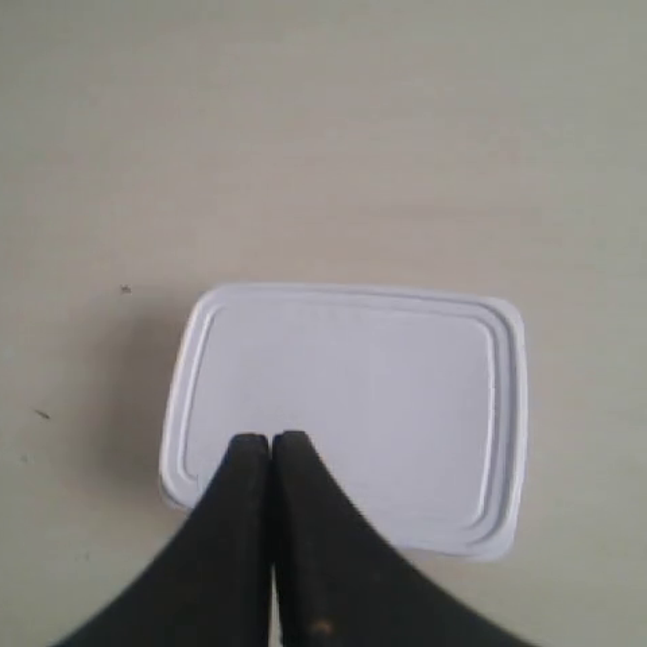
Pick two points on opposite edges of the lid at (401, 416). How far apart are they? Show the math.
Real span ≈ 18.7 cm
Endpoints: (172, 386), (526, 433)
Apparent span = √((526 - 172)² + (433 - 386)²) = 357 px
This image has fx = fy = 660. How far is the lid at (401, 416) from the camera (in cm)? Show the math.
Distance from the camera = focal length · real span / apparent span = 660 · 18.7 / 357 = 34.6 cm
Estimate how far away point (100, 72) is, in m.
0.595
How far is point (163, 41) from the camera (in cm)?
58.8
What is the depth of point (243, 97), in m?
0.537
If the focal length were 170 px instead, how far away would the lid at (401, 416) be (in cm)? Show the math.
Distance from the camera = focal length · real span / apparent span = 170 · 18.7 / 357 = 8.9 cm
